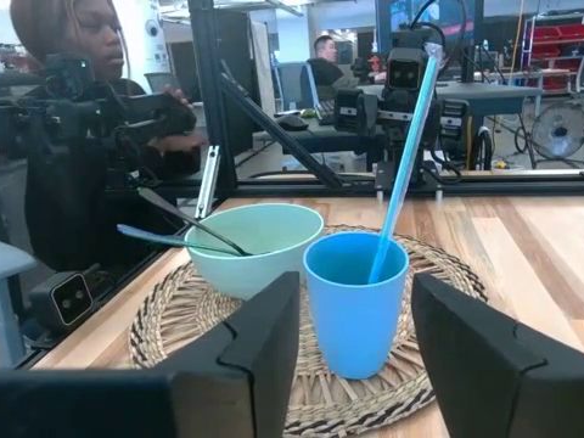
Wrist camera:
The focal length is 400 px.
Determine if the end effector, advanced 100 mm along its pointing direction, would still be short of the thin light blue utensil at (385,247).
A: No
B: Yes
B
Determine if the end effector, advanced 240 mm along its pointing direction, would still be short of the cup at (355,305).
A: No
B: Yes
A
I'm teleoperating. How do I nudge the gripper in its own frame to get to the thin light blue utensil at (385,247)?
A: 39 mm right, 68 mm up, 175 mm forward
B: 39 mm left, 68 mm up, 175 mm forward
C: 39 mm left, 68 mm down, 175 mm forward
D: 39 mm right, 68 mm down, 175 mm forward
D
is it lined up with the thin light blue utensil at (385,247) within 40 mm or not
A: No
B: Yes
A
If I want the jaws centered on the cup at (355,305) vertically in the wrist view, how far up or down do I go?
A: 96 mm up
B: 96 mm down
B
